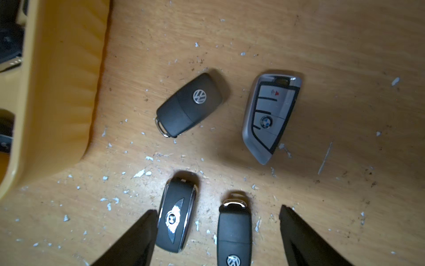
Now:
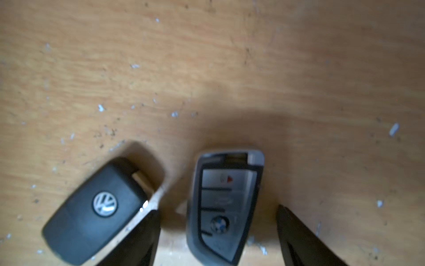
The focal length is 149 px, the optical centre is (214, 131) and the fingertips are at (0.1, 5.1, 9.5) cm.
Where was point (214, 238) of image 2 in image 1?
[261, 131]
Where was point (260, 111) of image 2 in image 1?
[300, 58]
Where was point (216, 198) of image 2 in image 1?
[267, 104]
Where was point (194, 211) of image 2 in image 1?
[251, 111]
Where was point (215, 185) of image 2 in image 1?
[267, 96]
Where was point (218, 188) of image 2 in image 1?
[268, 98]
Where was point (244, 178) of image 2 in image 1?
[286, 93]
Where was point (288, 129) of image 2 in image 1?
[318, 72]
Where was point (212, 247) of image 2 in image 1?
[259, 137]
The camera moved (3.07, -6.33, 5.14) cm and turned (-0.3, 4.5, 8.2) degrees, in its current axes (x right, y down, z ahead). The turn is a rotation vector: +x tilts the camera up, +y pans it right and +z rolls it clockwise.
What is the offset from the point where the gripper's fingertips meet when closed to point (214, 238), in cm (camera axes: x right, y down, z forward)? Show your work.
Match in image 1: (261, 131)
Lens distortion: small
With the camera's turn undone = (261, 131) rotated by (0.3, -4.5, -8.2) degrees = (248, 124)
Disparity in y = 124 − 238 = -114 px
Pixels from centre = 124 − 131 = -7 px
Depth = (focal length × move down − pixels from centre × move ahead) ÷ disparity = (149 × (-6.33) − (-7) × 5.14) ÷ (-114) = (-943.17 − (-35.98)) ÷ (-114) = -907.19 ÷ (-114) = 8.0 cm
Right of the camera ≈ 0.0 cm
Down from the camera ≈ 5.3 cm
From the fingertips = (right, down, depth) − fingertips = (0.0, 5.3, 8.0) − (0.1, 5.1, 9.5) = (-0.1, 0.2, -1.5) cm
If I closed now, would that point be between the fingertips? yes
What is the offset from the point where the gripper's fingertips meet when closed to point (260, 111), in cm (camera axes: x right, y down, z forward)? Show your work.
Match in image 1: (300, 58)
Lens distortion: small
With the camera's turn undone = (300, 58) rotated by (0.3, -4.5, -8.2) degrees = (275, 50)
Disparity in y = 50 − 111 = -61 px
Pixels from centre = 50 − 131 = -81 px
Depth = (focal length × move down − pixels from centre × move ahead) ÷ disparity = (149 × (-6.33) − (-81) × 5.14) ÷ (-61) = (-943.17 − (-416.34)) ÷ (-61) = -526.83 ÷ (-61) = 8.6 cm
Right of the camera = (x − centre x) × depth ÷ focal length = (260 − 214) × 8.6 ÷ 149 = 2.7 cm
Down from the camera = (y − centre y) × depth ÷ focal length = (111 − 131) × 8.6 ÷ 149 = -1.2 cm
From the fingertips = (right, down, depth) − fingertips = (2.7, -1.2, 8.6) − (0.1, 5.1, 9.5) = (2.6, -6.3, -0.9) cm
If I closed now, would that point be between the fingertips? no
